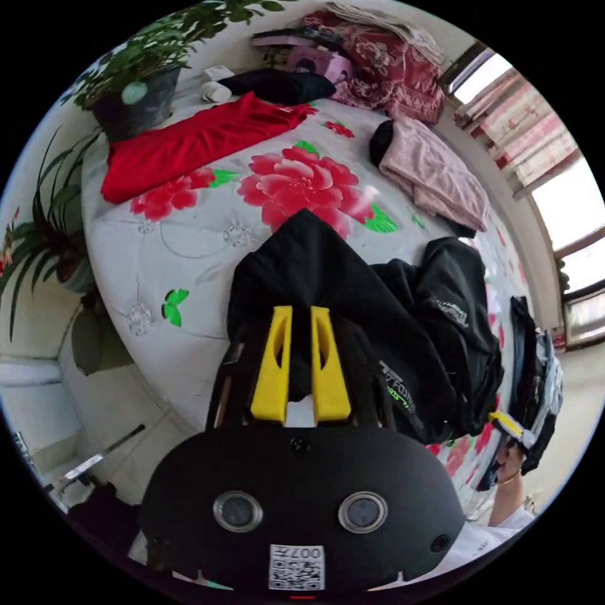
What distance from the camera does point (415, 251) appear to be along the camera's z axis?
0.268m

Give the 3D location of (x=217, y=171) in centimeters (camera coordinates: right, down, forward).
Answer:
(-13.1, -20.1, 20.1)

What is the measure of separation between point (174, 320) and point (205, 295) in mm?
42

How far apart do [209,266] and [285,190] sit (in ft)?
0.492

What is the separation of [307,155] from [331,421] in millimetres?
364

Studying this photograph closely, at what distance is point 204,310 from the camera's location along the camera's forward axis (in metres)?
0.161

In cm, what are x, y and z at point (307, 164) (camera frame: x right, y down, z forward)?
(0.4, -23.7, 24.2)

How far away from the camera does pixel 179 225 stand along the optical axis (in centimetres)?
17.1

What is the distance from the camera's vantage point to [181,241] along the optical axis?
0.552 feet

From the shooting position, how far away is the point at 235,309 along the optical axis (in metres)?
0.165

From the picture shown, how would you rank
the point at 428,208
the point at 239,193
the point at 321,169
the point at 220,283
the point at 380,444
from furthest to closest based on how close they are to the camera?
the point at 428,208, the point at 321,169, the point at 239,193, the point at 220,283, the point at 380,444

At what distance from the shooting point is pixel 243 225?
0.638 ft

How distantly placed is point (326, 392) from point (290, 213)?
0.216 m

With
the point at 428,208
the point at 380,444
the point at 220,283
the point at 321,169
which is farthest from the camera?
the point at 428,208

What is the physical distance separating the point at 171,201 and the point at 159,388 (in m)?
0.231

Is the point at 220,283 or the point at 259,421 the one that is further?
the point at 220,283

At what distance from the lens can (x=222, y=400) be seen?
63 mm

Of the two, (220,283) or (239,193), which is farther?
(239,193)

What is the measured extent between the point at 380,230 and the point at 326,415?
10.80 inches

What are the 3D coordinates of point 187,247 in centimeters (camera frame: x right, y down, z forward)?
(-13.3, -6.7, 16.9)

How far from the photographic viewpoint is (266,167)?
0.222 meters

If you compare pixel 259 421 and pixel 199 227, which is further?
pixel 199 227

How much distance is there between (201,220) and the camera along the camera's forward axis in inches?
7.12
